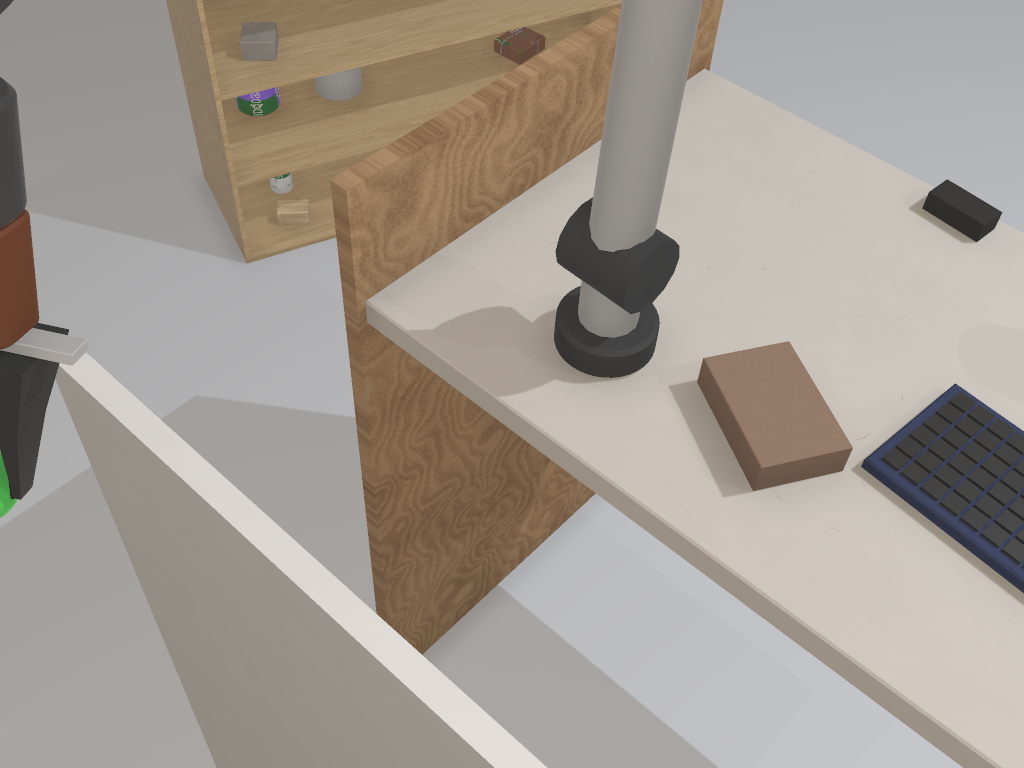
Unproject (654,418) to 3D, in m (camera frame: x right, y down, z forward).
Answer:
(0.122, 0.029, 0.959)

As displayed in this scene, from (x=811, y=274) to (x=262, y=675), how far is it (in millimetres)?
621

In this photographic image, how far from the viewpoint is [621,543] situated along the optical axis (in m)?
1.79

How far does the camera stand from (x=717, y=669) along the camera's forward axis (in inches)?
65.02

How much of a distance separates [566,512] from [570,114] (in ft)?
2.67

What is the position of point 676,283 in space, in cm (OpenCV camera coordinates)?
(15.6, -9.5, 106.7)

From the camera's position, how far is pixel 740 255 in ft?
3.59

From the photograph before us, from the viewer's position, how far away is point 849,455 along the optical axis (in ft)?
2.99

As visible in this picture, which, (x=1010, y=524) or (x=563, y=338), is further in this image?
(x=563, y=338)

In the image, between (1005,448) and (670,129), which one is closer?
(670,129)

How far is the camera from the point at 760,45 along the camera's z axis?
272.0 centimetres

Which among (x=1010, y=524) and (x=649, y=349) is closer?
(x=1010, y=524)

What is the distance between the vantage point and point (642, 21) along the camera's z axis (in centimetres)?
74.9

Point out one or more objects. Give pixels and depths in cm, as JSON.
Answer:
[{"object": "box", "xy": [773, 415], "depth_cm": 92.3}]

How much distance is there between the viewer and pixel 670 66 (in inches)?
30.36

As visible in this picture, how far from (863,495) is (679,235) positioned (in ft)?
1.08

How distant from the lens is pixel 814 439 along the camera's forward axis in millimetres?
908

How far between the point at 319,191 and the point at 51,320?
0.58 metres
